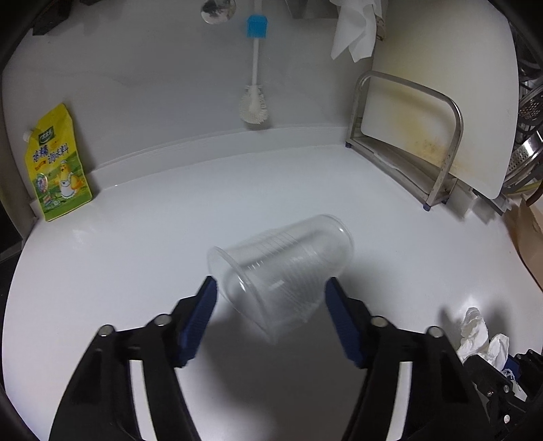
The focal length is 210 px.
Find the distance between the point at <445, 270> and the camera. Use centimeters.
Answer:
17.2 centimeters
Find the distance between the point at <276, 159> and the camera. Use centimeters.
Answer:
32.3 centimeters
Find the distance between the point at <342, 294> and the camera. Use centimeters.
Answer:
9.5 centimeters
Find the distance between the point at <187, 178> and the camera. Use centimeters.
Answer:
27.8 centimeters
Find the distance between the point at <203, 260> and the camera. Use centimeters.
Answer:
18.0 centimeters
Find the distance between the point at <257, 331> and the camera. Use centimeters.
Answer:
13.6 centimeters
